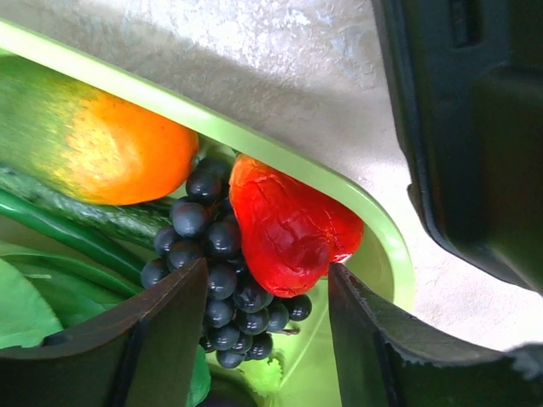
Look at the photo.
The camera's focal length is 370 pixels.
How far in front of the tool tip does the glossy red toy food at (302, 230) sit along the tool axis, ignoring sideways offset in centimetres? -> Roughly 1.6 centimeters.
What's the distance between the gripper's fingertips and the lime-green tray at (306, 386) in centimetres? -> The lime-green tray at (306, 386) is 16.9 centimeters away.
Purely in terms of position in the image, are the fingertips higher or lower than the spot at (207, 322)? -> The fingertips are higher in the image.
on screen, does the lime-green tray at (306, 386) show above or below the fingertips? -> In the 2D image, the lime-green tray at (306, 386) is below the fingertips.
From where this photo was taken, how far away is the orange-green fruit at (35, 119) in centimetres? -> I'd estimate 16.1 centimeters.
